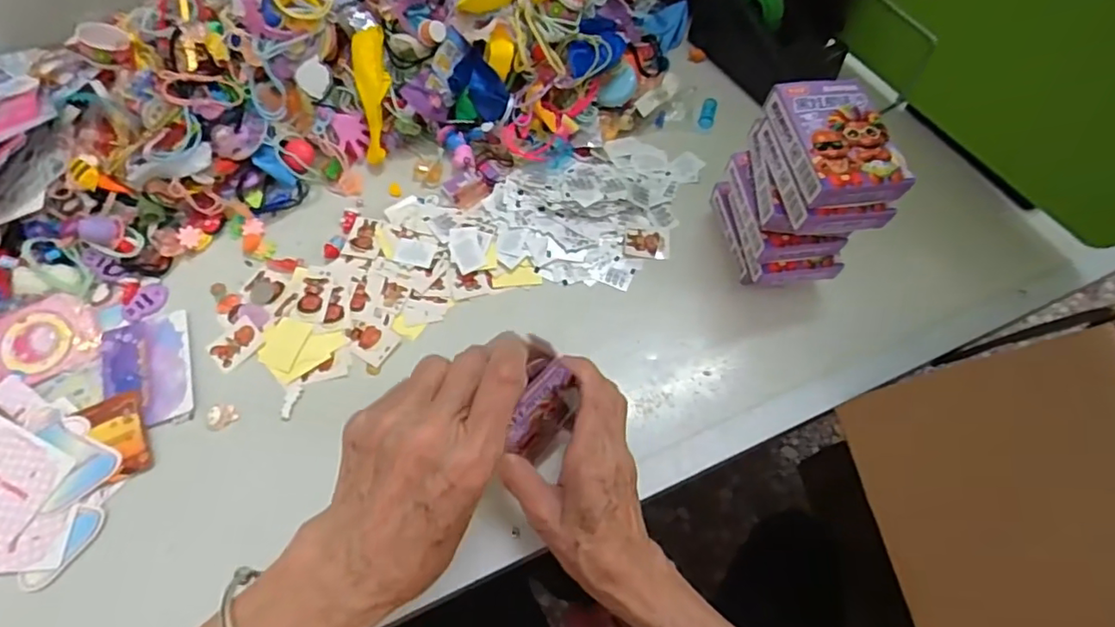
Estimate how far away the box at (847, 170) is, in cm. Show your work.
Endpoints: (808, 80), (866, 203)
Real span ≈ 9.1 cm
Span in the image = √((866 − 808)² + (203 − 80)²) = 136 px
Focal length ≈ 590 px
Distance = focal length × real span / span in the image = 590 × 9.1 / 136 = 39.5 cm
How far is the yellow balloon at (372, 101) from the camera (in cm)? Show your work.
Endpoints: (361, 28), (382, 162)
Real span ≈ 11.7 cm
Span in the image = √((382 − 361)² + (162 − 28)²) = 136 px
Distance = focal length × real span / span in the image = 590 × 11.7 / 136 = 50.8 cm
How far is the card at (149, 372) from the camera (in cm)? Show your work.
Endpoints: (154, 314), (153, 426)
Real span ≈ 8.5 cm
Span in the image = √((154 − 153)² + (426 − 314)²) = 112 px
Distance = focal length × real span / span in the image = 590 × 8.5 / 112 = 44.8 cm
